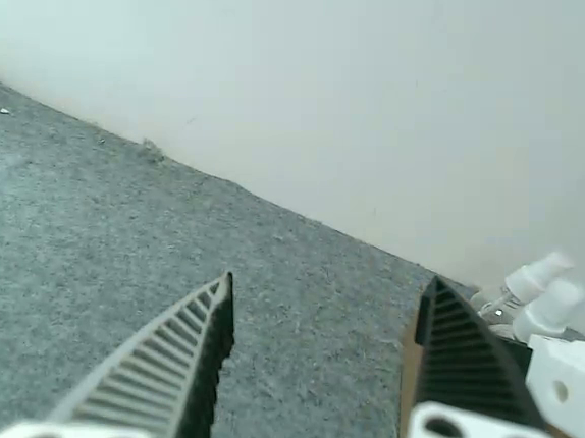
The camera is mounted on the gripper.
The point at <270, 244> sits 46.6cm from the camera.
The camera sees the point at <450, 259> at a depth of 53.7cm.
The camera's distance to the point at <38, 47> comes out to 50.0cm.
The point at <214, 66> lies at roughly 47.6cm from the camera.
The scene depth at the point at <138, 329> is 32.0cm.
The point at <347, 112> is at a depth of 47.6cm.
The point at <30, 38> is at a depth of 49.7cm.
